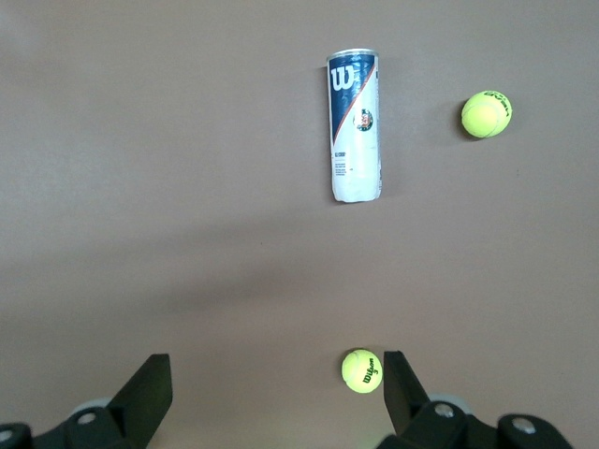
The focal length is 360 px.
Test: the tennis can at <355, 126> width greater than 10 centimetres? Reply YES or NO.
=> NO
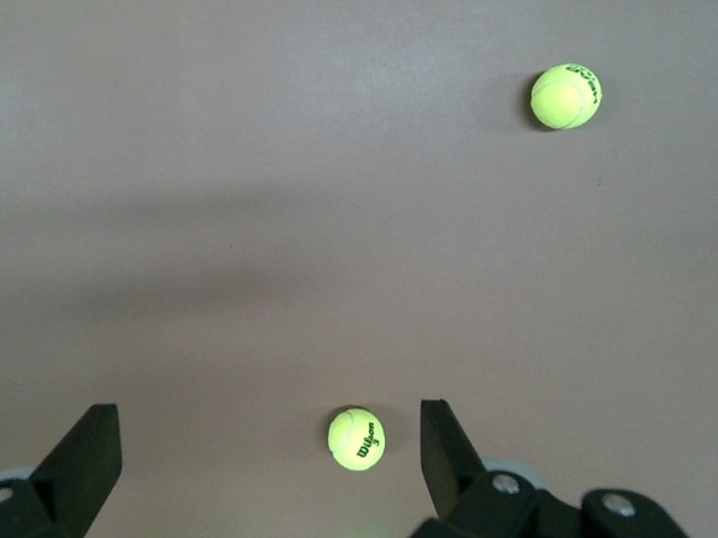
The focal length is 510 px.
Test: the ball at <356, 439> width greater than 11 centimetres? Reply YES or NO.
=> NO
